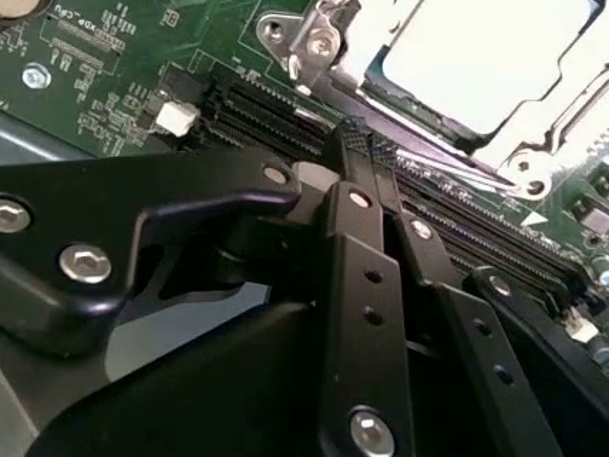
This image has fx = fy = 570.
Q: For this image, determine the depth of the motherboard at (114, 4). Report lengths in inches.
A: 5.8 inches
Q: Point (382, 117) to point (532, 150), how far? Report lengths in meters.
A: 0.045 meters
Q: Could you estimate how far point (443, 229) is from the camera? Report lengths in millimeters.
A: 184 millimeters
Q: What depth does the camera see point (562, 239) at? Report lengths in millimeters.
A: 187 millimeters
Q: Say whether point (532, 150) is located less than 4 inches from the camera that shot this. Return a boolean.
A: False
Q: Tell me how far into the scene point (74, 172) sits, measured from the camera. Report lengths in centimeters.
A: 8.6 centimeters
